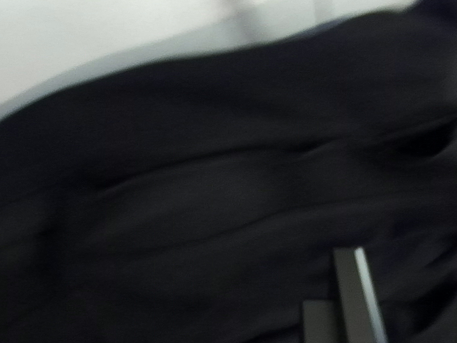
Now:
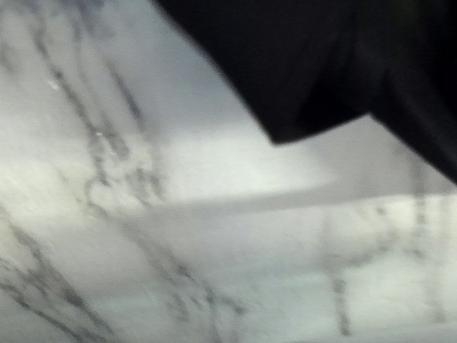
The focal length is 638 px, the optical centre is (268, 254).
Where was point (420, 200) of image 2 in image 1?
out of view
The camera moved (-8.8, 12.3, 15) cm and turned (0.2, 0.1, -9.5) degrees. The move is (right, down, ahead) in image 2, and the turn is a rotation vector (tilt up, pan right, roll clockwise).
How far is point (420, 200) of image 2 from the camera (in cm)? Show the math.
Same point in image 1: out of view, so can't triangulate
Estimated depth ~ 23.3 cm
